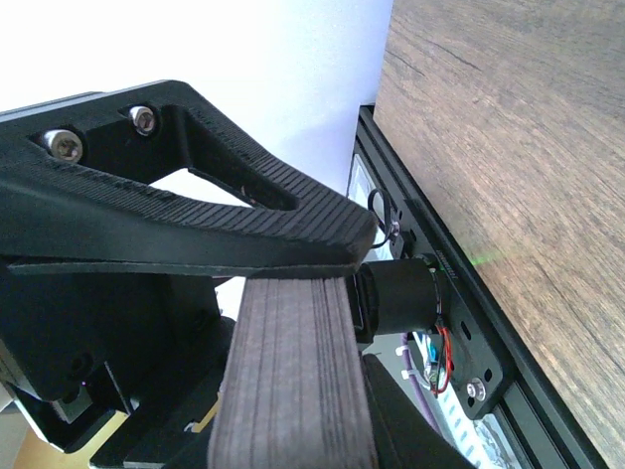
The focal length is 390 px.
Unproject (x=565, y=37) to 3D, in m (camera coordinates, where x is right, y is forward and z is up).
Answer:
(0.129, 0.197, 0.101)

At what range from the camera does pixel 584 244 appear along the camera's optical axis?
193mm

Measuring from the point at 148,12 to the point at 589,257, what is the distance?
0.47 meters

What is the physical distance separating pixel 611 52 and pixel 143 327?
225 mm

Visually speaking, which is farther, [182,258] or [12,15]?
[12,15]

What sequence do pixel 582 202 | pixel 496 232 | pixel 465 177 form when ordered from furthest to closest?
pixel 465 177
pixel 496 232
pixel 582 202

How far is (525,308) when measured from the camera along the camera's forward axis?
0.780ft

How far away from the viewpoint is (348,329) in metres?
0.07

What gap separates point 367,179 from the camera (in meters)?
0.52

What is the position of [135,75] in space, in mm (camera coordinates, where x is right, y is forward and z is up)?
(-213, 461, 192)

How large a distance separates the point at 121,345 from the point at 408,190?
1.075 feet

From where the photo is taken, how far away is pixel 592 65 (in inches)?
7.21

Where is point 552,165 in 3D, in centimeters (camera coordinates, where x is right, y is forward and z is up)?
(13.1, 21.0, 3.8)

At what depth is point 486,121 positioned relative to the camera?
0.870 feet

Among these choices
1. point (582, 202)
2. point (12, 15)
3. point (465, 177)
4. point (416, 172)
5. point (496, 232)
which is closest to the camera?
point (582, 202)

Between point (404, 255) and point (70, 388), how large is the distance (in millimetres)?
314

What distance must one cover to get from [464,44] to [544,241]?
0.522 ft

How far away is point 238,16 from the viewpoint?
441mm

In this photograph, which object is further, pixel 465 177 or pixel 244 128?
pixel 244 128

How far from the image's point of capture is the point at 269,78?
1.621ft

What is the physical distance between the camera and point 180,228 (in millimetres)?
67

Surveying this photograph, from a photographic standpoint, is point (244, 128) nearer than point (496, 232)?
No

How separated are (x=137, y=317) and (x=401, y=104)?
0.35 m
